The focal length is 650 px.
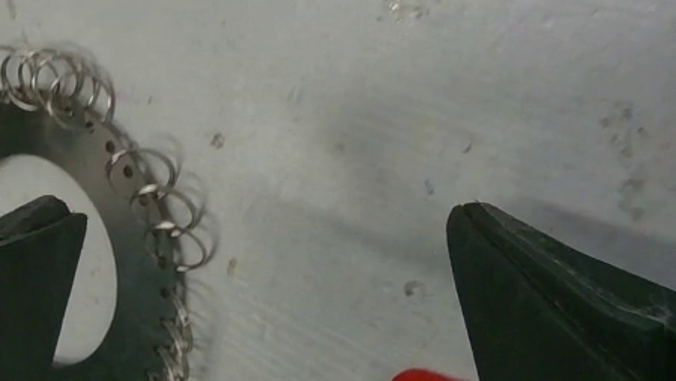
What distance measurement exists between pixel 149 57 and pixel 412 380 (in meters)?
0.134

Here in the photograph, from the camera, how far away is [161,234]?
229mm

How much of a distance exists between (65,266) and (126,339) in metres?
0.123

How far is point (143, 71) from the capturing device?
22.0 centimetres

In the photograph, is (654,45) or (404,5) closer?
(654,45)

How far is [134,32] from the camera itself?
0.218 m

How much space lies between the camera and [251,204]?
0.214 meters

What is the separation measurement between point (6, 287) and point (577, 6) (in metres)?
0.142

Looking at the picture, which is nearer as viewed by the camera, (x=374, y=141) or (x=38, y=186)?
(x=374, y=141)

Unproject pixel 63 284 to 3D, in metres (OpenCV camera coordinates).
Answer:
(-0.056, 0.019, 0.132)

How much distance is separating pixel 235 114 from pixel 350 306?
71mm

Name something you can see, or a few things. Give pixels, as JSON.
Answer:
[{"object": "flat silver loop-fringed keyring", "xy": [144, 221]}]

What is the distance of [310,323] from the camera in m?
0.214

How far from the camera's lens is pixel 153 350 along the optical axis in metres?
0.242

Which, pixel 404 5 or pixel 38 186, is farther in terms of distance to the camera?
pixel 38 186

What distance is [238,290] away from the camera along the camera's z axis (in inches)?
8.78

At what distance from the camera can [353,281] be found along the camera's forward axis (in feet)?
0.671

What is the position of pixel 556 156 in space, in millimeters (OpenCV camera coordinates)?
(56, -9, 173)
